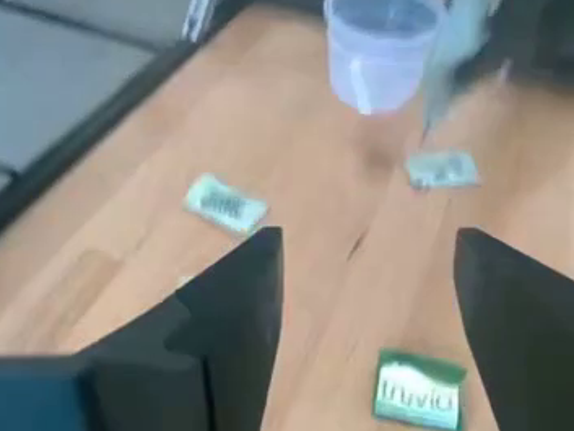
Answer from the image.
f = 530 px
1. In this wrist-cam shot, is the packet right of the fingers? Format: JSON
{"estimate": true}
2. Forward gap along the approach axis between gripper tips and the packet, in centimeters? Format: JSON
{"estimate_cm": 14.4}
